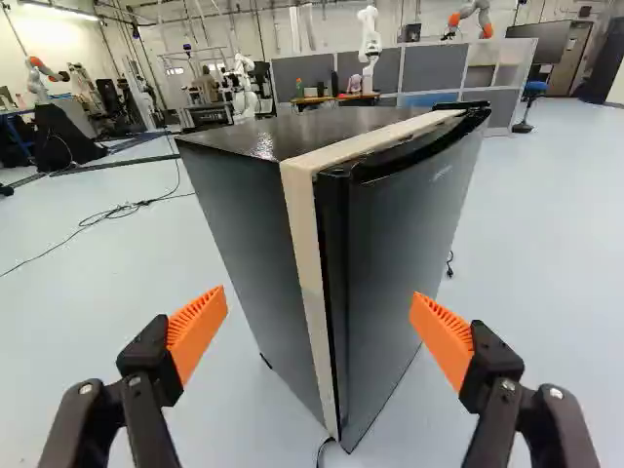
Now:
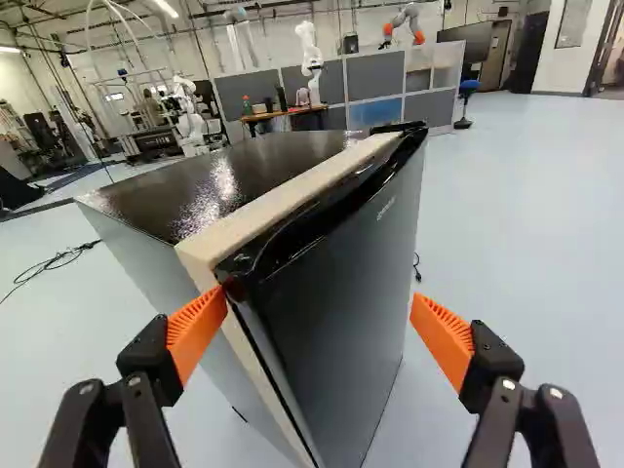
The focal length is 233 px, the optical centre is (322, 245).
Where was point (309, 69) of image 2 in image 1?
[366, 55]
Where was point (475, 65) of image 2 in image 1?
[545, 67]
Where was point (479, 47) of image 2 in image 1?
[552, 47]
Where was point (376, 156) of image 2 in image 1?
[444, 123]
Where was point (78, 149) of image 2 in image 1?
[139, 117]
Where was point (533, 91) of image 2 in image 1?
[607, 102]
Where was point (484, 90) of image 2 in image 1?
[551, 95]
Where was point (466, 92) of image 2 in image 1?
[531, 94]
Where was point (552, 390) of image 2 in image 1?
on the gripper
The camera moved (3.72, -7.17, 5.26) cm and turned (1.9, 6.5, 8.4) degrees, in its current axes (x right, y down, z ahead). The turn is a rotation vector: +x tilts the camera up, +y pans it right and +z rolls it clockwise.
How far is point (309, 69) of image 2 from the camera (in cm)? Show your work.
Match in image 1: (366, 55)
Lens distortion: small
Corrected for the turn = (366, 55) rotated by (-1.9, -6.5, -8.4) degrees = (312, 67)
Disparity in x = 312 - 309 = 3 px, too small to triangulate
Depth by eye ~ 239.5 cm
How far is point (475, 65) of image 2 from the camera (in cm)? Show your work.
Match in image 1: (545, 67)
Lens distortion: too large to triangulate
Depth by eye ~ 662.4 cm
